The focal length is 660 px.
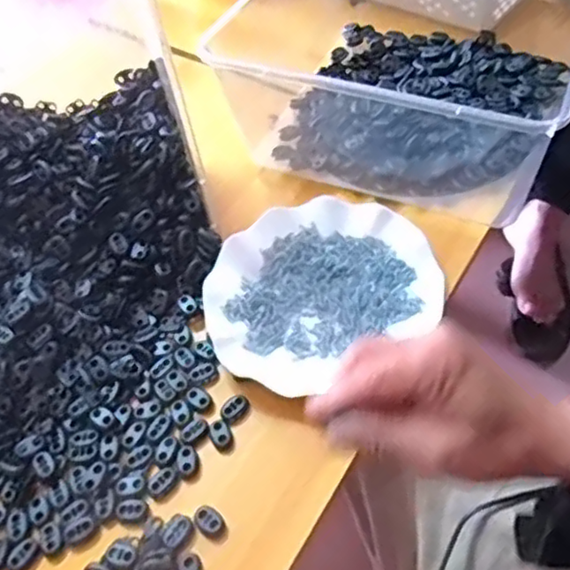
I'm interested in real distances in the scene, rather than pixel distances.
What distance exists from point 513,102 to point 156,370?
43.0 centimetres

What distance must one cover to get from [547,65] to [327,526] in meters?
0.53

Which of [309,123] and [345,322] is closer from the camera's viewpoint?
[345,322]

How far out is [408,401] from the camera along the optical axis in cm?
34.5

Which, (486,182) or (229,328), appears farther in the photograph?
(486,182)

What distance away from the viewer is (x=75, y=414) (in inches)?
19.51

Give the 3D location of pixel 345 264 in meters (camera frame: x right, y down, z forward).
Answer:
(0.051, -0.018, 0.545)

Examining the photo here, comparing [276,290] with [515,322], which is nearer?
[276,290]

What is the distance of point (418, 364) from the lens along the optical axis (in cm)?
34.5

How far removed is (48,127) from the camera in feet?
1.90

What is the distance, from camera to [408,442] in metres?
0.35

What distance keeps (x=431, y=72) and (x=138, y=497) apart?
494mm

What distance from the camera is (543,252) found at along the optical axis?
106.1 centimetres

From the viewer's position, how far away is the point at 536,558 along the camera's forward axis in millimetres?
354

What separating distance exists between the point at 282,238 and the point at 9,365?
23.4 cm

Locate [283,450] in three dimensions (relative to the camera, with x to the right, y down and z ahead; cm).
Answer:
(0.0, 11.5, 47.7)

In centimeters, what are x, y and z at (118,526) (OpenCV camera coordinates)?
(-10.9, 15.8, 45.7)

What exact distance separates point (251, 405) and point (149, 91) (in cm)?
29.5

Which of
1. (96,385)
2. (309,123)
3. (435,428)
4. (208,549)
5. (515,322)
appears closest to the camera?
(435,428)

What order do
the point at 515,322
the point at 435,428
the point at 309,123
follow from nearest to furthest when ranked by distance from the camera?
the point at 435,428, the point at 309,123, the point at 515,322

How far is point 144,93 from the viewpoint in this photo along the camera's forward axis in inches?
23.19

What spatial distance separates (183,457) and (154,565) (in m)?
0.07

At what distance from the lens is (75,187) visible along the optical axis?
1.813ft
